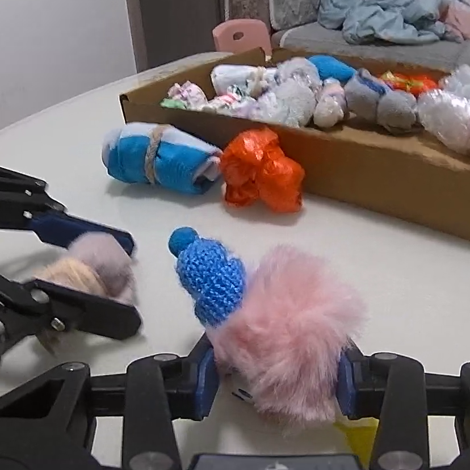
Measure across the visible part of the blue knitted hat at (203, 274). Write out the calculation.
Physical size ≈ 2.1 cm
Opposite edges: (181, 286), (238, 257)
Apparent size = √((238 − 181)² + (286 − 257)²) = 64 px
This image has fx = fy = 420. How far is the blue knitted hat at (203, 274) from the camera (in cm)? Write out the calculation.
Depth = focal length × physical size / apparent size = 420 × 2.1 / 64 = 13.8 cm
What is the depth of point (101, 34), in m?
1.327
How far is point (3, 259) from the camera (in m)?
0.237
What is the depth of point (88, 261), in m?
0.184
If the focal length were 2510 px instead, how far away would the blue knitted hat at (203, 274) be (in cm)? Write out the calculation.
Depth = focal length × physical size / apparent size = 2510 × 2.1 / 64 = 82.4 cm
